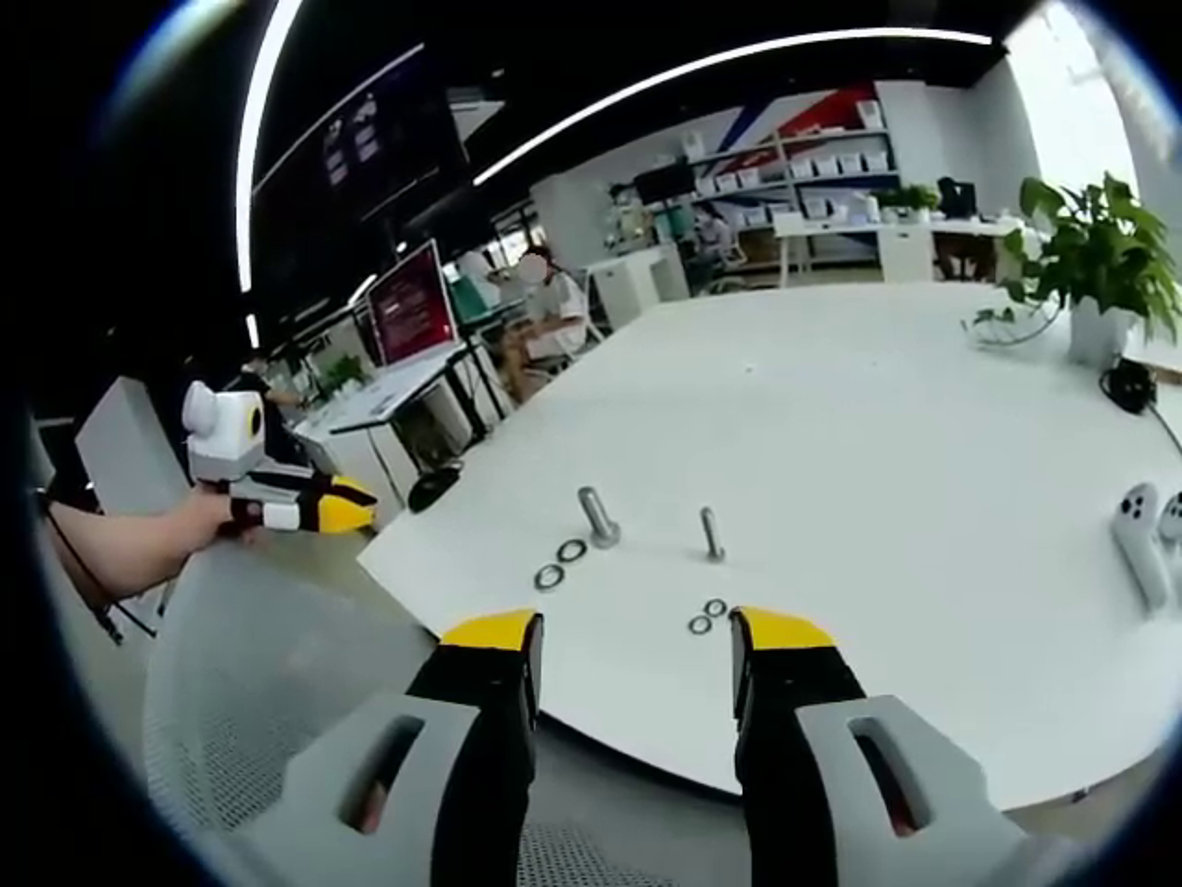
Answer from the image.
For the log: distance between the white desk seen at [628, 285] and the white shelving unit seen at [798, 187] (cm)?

303.2 cm

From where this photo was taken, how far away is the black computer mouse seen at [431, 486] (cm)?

63.4 cm

